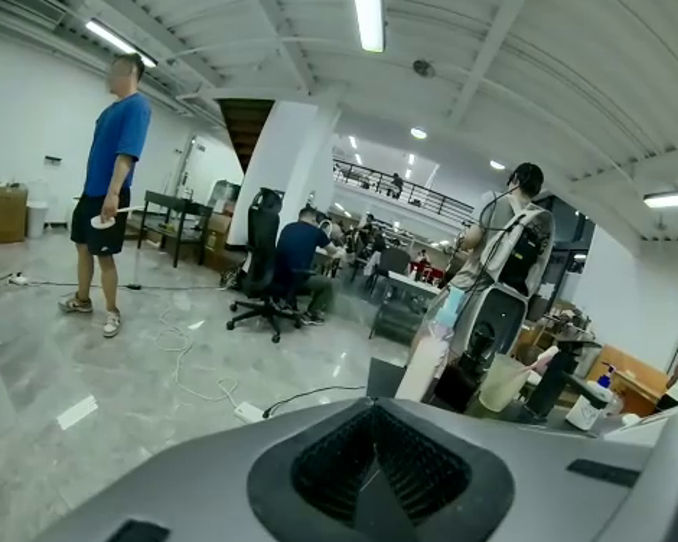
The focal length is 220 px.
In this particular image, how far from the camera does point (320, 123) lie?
2559mm

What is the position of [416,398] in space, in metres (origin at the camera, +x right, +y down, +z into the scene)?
(0.106, 0.181, 0.263)

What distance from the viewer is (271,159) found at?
3023 millimetres

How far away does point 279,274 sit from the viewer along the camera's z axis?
1.830 meters

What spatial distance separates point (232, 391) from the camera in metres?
1.070

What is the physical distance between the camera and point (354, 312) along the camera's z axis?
2.697 meters

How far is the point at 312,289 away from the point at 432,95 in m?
2.495

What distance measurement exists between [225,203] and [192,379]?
3.337 metres

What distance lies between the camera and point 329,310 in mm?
2746

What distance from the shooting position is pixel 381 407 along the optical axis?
0.089m

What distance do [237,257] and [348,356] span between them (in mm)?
2148

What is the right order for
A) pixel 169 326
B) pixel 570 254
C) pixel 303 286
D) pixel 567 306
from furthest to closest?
1. pixel 570 254
2. pixel 567 306
3. pixel 303 286
4. pixel 169 326

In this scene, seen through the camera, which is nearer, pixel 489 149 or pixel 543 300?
pixel 489 149

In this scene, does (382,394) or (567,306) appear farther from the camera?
(567,306)

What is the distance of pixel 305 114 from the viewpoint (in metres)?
2.920

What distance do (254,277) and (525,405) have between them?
1.738 metres

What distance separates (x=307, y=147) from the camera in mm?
2605

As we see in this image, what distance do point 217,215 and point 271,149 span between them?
124.3 centimetres

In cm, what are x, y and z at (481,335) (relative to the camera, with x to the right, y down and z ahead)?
(24.4, 10.9, 31.5)

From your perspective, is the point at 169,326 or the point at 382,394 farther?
the point at 169,326

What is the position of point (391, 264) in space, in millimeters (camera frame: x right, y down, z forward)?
(731, -96, 2972)

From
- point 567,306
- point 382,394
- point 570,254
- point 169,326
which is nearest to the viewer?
point 382,394

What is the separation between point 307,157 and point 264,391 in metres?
2.565
